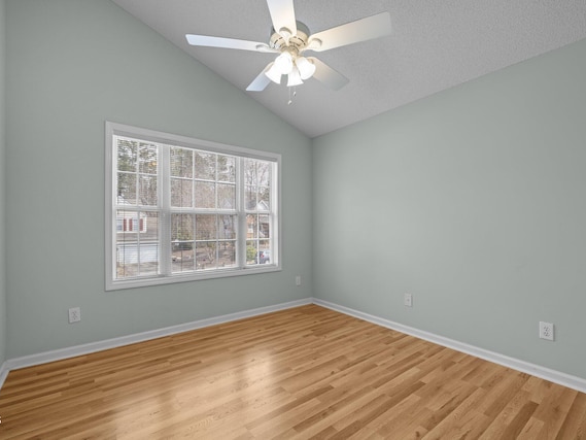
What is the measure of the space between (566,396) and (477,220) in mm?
1399

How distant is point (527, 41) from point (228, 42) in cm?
223

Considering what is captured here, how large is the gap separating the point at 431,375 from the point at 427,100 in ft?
8.43

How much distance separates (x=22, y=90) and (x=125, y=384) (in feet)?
8.25

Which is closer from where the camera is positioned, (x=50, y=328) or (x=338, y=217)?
(x=50, y=328)

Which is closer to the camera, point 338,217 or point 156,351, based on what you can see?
point 156,351

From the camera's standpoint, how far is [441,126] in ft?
9.80

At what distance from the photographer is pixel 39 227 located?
2608 mm

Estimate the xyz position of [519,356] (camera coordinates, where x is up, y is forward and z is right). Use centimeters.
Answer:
(-111, 245, 185)

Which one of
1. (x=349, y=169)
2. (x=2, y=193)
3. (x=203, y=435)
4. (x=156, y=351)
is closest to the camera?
(x=203, y=435)

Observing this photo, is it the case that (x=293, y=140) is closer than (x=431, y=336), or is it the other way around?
(x=431, y=336)

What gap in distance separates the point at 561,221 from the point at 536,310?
0.73 m

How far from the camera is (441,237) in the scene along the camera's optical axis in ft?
9.81

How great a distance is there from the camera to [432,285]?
307 centimetres

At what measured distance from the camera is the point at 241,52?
322cm

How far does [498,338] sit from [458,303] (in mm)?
408

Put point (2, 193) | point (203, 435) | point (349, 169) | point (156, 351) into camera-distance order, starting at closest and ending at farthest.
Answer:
point (203, 435) → point (2, 193) → point (156, 351) → point (349, 169)

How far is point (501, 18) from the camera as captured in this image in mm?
2151

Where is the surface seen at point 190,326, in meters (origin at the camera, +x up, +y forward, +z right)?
(-1.18, 3.39, -1.14)

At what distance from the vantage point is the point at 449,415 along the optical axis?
1859 millimetres

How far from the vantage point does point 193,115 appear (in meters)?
3.46

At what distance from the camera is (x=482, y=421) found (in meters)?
1.80

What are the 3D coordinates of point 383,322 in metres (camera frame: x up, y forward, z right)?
(-1.18, 3.50, 1.05)
